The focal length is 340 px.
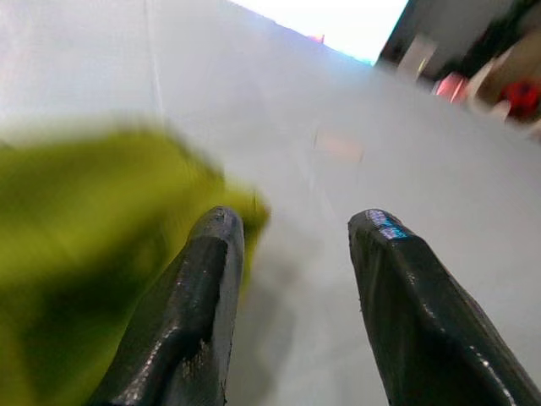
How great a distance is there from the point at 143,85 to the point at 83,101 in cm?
5.9

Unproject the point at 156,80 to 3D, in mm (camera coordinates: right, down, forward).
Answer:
(-107, -109, 306)

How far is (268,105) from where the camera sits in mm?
345

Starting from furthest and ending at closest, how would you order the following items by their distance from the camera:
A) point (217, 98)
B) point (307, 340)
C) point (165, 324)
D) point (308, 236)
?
point (217, 98), point (308, 236), point (307, 340), point (165, 324)

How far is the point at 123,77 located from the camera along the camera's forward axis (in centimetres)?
29.1

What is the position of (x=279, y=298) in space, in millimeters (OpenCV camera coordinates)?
(3, 50, 175)

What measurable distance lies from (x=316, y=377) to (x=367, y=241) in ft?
0.303

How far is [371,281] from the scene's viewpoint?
8.3cm

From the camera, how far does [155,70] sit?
320 millimetres

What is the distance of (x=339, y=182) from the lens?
281 millimetres

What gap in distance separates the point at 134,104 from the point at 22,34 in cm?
12.7

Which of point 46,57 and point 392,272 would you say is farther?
point 46,57

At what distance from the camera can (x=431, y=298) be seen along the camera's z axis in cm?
6.2

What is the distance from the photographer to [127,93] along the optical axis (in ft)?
0.900

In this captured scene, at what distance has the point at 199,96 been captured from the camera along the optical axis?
0.310 metres

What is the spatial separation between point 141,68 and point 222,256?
301 millimetres

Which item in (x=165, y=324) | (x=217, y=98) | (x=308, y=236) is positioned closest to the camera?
(x=165, y=324)

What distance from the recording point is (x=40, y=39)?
0.292 meters

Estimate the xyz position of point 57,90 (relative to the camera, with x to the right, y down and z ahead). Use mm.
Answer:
(-159, -81, 245)

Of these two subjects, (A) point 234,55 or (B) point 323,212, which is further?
(A) point 234,55

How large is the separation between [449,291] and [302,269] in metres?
0.133

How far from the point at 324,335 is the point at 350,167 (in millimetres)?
174

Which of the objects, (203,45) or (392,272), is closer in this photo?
(392,272)
